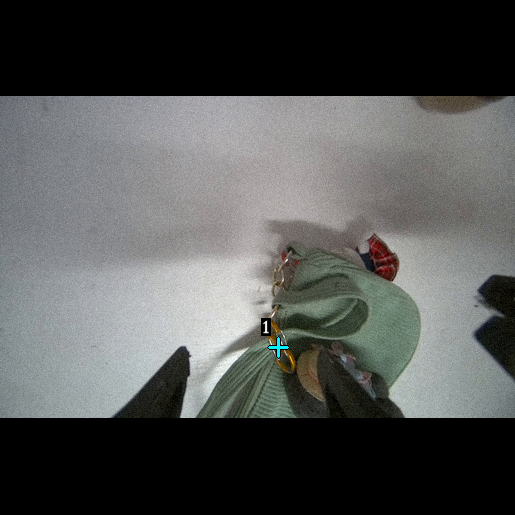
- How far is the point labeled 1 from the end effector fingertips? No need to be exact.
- 93 millimeters
